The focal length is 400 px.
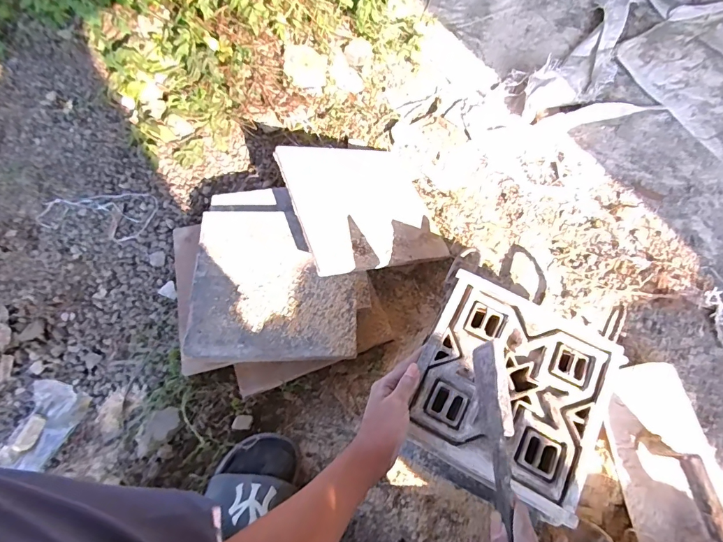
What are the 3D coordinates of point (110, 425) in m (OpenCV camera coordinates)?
(-0.374, 0.231, 0.615)

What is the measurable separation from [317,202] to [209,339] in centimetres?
26.2

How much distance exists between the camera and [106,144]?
2.567 feet

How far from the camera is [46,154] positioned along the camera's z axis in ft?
2.50

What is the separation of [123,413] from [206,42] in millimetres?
675

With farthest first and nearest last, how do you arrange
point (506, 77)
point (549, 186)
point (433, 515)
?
1. point (506, 77)
2. point (549, 186)
3. point (433, 515)

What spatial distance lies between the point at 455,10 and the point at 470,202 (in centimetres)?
53.3

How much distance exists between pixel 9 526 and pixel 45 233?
2.015ft

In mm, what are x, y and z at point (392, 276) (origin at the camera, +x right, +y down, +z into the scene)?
(56, 10, 708)

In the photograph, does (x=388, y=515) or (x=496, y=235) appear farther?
(x=496, y=235)

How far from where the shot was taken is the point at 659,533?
1.679 ft

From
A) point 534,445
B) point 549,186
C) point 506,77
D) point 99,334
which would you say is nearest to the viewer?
point 534,445

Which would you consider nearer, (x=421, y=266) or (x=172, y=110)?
(x=421, y=266)

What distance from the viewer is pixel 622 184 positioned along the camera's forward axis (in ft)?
2.52

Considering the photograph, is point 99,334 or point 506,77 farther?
point 506,77

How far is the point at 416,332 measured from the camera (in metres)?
0.66

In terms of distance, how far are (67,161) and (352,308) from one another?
0.61m

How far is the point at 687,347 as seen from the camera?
2.099ft

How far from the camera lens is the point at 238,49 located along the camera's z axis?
0.83 m

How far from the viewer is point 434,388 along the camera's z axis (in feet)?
1.65

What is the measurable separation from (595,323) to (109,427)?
2.542ft

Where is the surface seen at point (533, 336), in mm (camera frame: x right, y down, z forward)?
(226, 86, 524)

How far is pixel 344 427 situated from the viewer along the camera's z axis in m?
0.62
